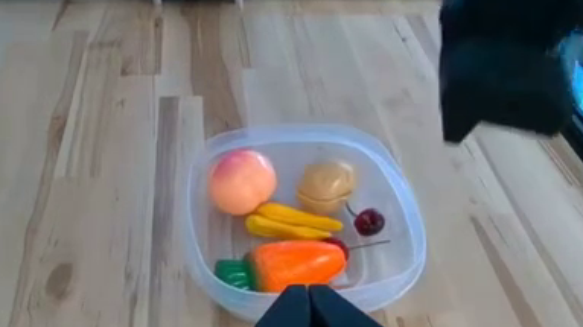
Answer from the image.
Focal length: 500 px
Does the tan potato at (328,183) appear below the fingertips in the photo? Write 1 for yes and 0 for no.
0.
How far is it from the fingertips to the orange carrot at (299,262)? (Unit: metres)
0.228 metres from the fingertips.
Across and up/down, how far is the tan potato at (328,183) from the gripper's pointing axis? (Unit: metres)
In the gripper's frame, pointing the fingers straight at the tan potato at (328,183) calls for a shift of 0.041 metres to the right and 0.052 metres down.
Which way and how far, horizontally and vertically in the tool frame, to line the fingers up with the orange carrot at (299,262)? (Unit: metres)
The alignment correction needed for the orange carrot at (299,262) in the gripper frame is 0.014 metres to the right and 0.088 metres down.
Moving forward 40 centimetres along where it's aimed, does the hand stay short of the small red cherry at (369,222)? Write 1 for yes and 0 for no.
0
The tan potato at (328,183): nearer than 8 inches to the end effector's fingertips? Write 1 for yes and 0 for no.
0
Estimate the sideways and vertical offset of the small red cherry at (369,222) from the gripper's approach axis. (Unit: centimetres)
Move the gripper 7.2 centimetres to the right and 8.0 centimetres down.
